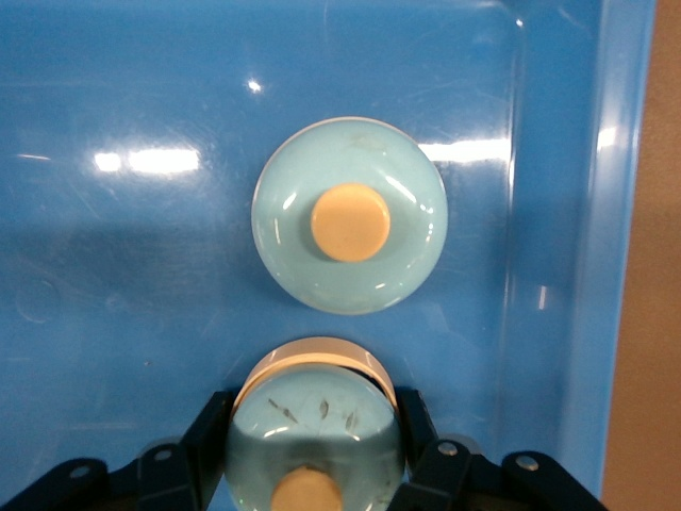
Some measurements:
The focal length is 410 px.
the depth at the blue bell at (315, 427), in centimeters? The camera is 11.8 centimeters from the blue bell at (315, 427).
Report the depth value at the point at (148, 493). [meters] The depth is 0.090 meters.
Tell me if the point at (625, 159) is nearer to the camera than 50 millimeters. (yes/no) no
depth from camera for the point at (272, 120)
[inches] Approximately 5.6 inches.
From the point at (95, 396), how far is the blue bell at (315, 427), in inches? My estimate is 3.8 inches.
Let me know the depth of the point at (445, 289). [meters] Maybe 0.148 meters.
